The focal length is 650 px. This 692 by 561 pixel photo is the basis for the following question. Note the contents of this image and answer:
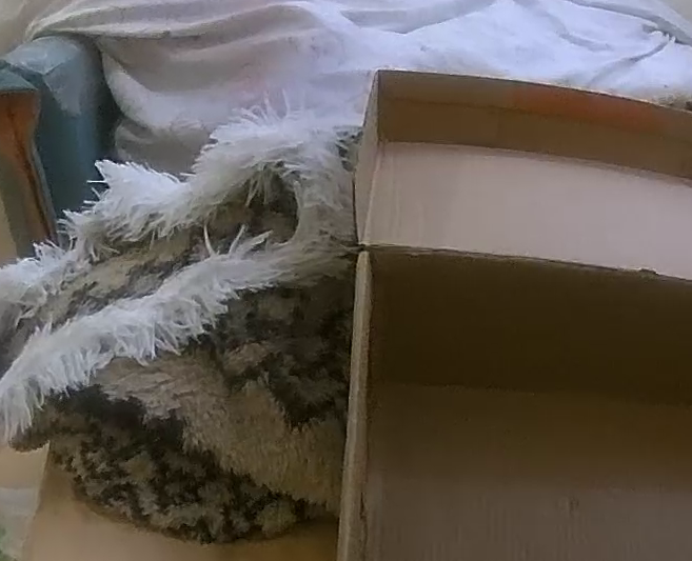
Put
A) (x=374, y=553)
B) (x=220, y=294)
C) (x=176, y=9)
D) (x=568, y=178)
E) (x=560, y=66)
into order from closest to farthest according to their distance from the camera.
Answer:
1. (x=374, y=553)
2. (x=220, y=294)
3. (x=568, y=178)
4. (x=176, y=9)
5. (x=560, y=66)

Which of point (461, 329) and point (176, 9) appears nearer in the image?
point (461, 329)

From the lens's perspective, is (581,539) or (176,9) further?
(176,9)

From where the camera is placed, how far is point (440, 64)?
963 millimetres

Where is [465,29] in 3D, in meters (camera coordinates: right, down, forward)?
(0.197, -0.450, 1.071)

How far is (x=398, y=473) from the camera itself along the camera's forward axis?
12.55 inches

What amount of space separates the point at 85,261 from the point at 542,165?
29.9cm

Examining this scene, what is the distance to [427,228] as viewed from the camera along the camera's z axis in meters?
0.29

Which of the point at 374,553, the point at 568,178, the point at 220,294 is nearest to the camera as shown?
the point at 374,553

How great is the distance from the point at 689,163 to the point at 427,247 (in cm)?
25.5

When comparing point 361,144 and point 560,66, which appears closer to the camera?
point 361,144

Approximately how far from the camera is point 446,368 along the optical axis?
0.34m

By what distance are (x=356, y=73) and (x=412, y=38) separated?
0.49 meters

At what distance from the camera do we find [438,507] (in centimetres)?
30.6

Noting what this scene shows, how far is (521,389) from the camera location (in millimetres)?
348

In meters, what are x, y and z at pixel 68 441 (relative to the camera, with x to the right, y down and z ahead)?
(-0.157, 0.083, 0.334)

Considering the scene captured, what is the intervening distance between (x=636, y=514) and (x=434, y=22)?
3.418ft

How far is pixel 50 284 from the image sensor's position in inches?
15.65

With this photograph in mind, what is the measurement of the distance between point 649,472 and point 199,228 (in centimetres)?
28.7

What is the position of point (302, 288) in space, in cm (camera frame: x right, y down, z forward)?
(-2.3, 0.4, 34.4)

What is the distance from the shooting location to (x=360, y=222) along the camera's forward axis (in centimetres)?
28.2

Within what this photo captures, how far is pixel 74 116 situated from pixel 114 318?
27.9 centimetres

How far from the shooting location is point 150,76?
586 millimetres
